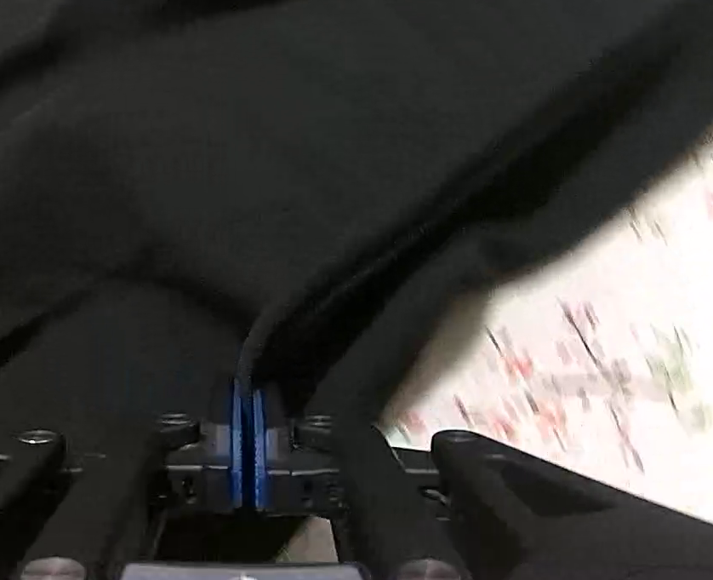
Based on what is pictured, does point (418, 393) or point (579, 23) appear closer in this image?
point (418, 393)

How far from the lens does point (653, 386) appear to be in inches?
7.17

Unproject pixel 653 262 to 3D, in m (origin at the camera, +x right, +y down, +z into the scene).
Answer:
(0.106, -0.008, 0.207)

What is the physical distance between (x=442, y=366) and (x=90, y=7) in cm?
24.5

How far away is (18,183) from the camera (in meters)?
0.194

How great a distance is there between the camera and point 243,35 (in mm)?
273

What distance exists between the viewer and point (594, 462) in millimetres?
170

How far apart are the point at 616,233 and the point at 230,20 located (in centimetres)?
20.2

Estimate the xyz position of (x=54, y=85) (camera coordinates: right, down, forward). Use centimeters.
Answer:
(-14.2, -9.8, 26.6)

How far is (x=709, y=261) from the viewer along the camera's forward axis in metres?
0.207

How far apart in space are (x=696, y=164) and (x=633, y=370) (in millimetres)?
101

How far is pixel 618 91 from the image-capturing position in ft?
0.737

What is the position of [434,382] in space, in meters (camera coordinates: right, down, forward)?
(0.023, 0.027, 0.180)

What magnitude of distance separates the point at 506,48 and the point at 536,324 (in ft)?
0.407

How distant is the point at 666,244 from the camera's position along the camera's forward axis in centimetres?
21.1

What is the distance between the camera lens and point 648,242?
21.2 centimetres

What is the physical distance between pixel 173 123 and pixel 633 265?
173 millimetres

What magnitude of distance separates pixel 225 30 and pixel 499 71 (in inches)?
5.16

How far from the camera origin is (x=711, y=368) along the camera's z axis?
0.603ft
